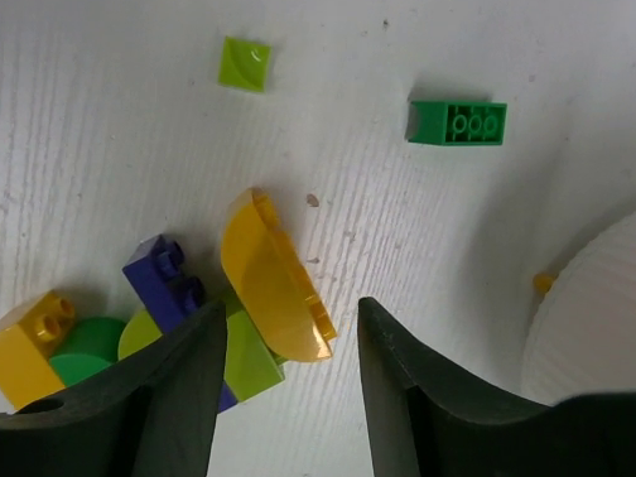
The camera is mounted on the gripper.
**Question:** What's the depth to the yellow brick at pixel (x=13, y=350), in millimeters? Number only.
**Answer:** 165

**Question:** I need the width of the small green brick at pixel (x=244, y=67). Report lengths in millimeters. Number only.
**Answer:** 16

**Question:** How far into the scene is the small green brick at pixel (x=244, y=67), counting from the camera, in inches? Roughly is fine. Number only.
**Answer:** 7

